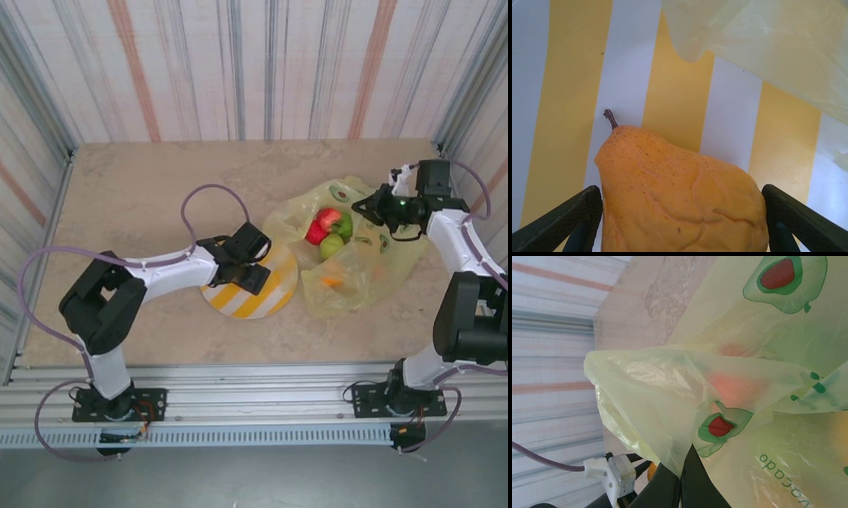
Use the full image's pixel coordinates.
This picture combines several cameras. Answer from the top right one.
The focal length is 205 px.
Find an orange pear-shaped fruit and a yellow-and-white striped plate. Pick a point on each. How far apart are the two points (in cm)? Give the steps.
Orange pear-shaped fruit: pixel (680, 193), depth ≈ 7.2 cm
Yellow-and-white striped plate: pixel (575, 79), depth ≈ 11.9 cm
Difference in the image plane ≈ 8.0 cm
Depth difference = 11.9 − 7.2 = 4.7 cm
Straight-line distance = √(difference in the image plane² + depth difference²) = √(8.0² + 4.7²) = 9.3 cm
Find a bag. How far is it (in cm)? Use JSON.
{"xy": [764, 47], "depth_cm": 11.3}
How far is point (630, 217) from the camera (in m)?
0.07
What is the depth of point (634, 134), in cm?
9.4
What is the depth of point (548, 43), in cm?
11.9
